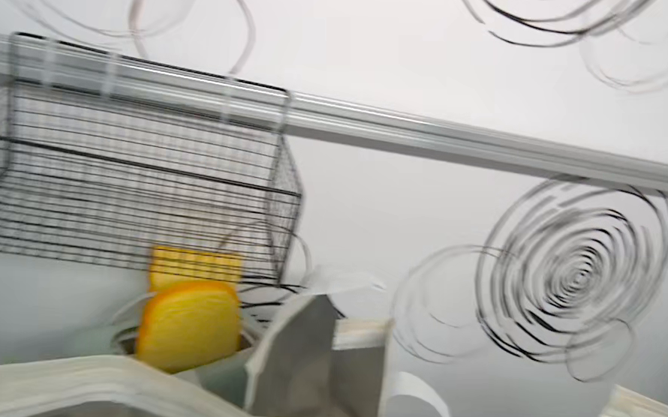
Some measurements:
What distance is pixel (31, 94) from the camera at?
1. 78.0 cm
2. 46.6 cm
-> 2
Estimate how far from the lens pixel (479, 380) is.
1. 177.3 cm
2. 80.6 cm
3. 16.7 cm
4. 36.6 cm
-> 2
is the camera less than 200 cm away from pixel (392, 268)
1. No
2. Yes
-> 2
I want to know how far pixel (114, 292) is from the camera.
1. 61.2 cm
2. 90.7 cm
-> 1
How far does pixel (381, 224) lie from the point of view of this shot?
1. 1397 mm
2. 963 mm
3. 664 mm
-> 3
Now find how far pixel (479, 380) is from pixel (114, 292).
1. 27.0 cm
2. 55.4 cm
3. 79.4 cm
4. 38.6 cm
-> 2
